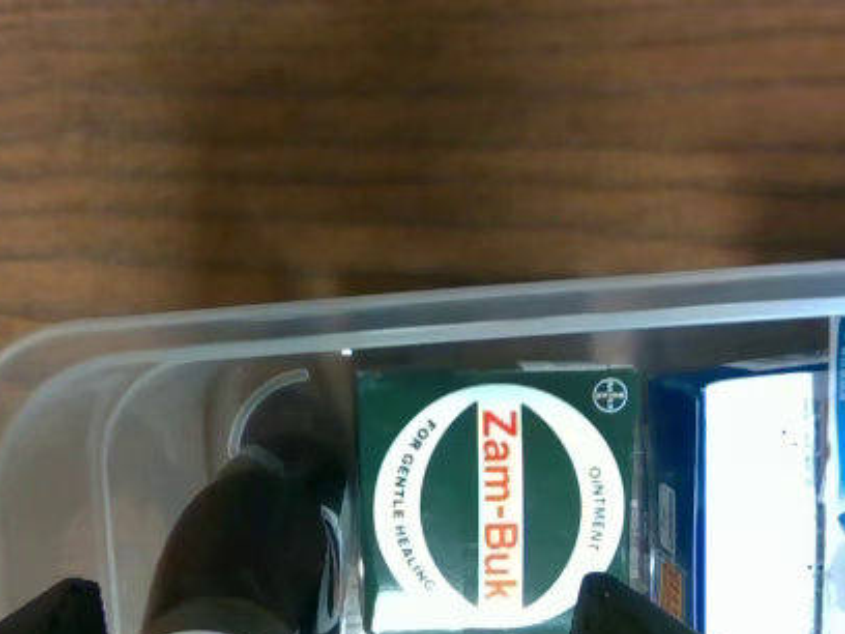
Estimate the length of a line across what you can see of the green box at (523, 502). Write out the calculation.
Real span ≈ 6.0 cm
Endpoints: (363, 505), (628, 501)
Apparent span = √((628 − 363)² + (505 − 501)²) = 265 px
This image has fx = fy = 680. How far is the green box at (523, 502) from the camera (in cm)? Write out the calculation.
Distance from the camera = focal length × real span / apparent span = 680 × 6.0 / 265 = 15.4 cm
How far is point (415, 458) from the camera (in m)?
0.151
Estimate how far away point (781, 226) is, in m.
0.174
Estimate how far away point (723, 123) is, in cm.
17.2
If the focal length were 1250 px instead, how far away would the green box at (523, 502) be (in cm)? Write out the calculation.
Distance from the camera = focal length × real span / apparent span = 1250 × 6.0 / 265 = 28.3 cm
